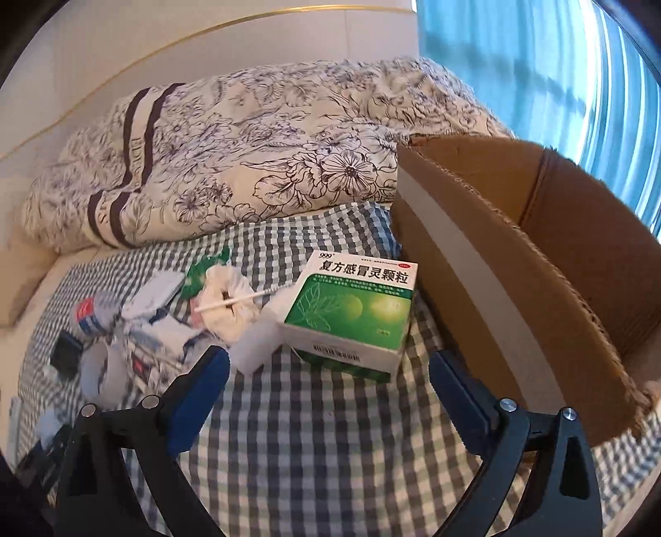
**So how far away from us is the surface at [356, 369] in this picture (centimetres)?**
20 centimetres.

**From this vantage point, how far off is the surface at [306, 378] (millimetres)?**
217 millimetres.

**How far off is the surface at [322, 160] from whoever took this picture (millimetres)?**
377 millimetres.

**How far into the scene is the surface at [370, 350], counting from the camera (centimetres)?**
16 centimetres.

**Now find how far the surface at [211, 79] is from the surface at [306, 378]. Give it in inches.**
33 inches.

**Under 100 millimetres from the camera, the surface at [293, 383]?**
No.

